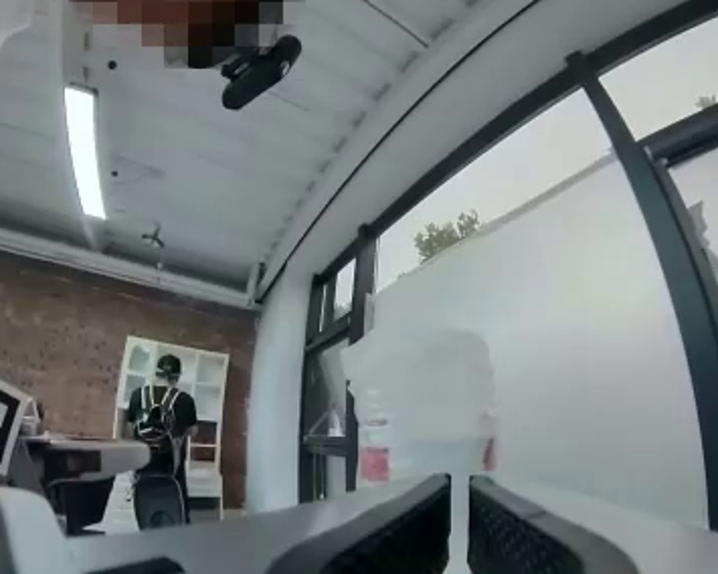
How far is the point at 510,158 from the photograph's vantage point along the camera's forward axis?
1.231m

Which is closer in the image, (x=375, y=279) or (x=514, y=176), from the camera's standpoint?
(x=514, y=176)

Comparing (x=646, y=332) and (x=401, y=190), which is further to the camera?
(x=401, y=190)

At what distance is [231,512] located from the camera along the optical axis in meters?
2.657

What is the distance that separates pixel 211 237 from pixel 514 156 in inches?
106.74

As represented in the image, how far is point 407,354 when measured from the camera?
1.499 feet

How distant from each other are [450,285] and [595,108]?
0.925 meters

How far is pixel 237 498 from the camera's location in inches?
107.88

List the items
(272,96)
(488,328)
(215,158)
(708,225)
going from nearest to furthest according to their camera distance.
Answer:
(708,225), (488,328), (272,96), (215,158)

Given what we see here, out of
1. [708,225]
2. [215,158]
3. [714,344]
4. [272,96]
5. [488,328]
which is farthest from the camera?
[215,158]

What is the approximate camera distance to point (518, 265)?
1.004m

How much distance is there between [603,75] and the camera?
0.870m

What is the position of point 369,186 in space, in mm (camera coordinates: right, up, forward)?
(45, 626, 1945)

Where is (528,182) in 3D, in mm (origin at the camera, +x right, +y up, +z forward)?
(653, 448, 1087)

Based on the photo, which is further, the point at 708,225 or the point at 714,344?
the point at 708,225

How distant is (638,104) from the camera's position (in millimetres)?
721

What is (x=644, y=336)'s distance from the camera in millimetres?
539

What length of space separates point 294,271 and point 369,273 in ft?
3.563

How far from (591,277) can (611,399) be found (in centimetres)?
37.2

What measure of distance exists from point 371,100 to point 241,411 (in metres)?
3.019

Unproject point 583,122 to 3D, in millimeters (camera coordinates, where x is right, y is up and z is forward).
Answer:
(801, 687, 911)

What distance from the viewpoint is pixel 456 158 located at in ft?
5.049

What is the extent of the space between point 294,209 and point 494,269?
188.3cm
